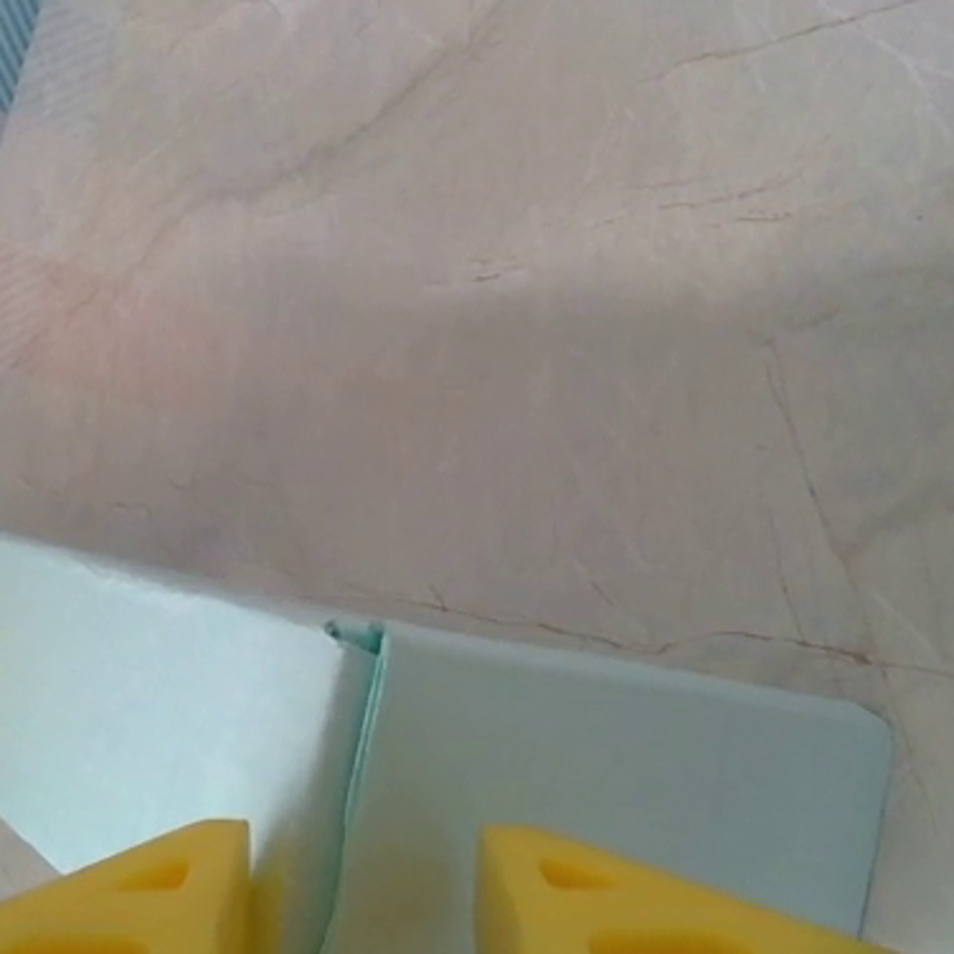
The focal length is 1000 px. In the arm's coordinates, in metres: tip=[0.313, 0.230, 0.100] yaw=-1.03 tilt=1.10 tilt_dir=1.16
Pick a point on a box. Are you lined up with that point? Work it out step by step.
Box: pixel (620, 787)
Spot straight below the gripper: (384, 876)
Gap right in the image ≈ 0.002 m
Gap up in the image ≈ 0.009 m
Image right, in the arm's axes = (cos(yaw), sin(yaw)) = (cos(-1.03), sin(-1.03)) = (0.515, -0.857)
Image up, in the arm's axes = (-sin(yaw), cos(yaw)) = (0.857, 0.515)
Move = gap right * image right + gap up * image up = 0.002 * (0.515, -0.857) + 0.009 * (0.857, 0.515) = (0.009, 0.003) m
Goal = tip + move = (0.313, 0.230) + (0.009, 0.003) = (0.322, 0.233) m
Length of the move = sqrt(0.009^2 + 0.003^2) = 0.009 m
Lined up (within 0.02 m)? 0.009 < 0.02, so yes
